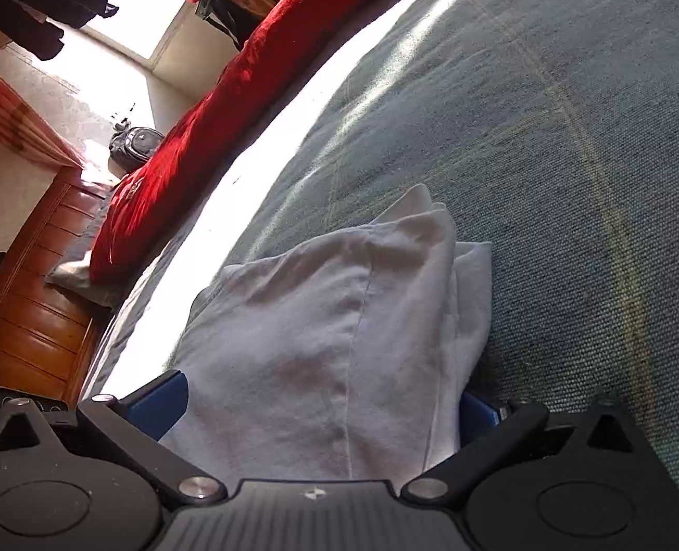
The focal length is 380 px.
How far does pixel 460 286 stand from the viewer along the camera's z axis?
13.9 centimetres

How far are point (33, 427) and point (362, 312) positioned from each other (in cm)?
12.3

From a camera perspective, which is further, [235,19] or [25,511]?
[235,19]

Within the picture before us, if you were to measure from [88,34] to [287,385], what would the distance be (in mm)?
3169

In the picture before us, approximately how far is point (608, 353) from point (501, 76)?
0.17 metres

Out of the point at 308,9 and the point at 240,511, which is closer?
the point at 240,511

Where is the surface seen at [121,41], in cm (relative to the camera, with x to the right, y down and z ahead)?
(-153.4, -171.1, 210.2)

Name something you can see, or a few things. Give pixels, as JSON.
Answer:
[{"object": "red duvet", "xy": [202, 104]}]

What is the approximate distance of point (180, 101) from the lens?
2.39 meters

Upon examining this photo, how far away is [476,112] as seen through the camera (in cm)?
19.4

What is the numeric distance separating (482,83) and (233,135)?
1.980 feet

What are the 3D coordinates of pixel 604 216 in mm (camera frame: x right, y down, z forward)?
(94, -21, 113)

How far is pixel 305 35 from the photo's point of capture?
1.787 ft

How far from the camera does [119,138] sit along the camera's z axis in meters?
1.85

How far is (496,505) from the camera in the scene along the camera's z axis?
0.167 ft

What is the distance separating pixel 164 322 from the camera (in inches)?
19.76

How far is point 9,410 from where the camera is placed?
6.5 centimetres

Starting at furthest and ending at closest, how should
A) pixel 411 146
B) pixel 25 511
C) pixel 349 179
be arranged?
pixel 349 179 > pixel 411 146 > pixel 25 511
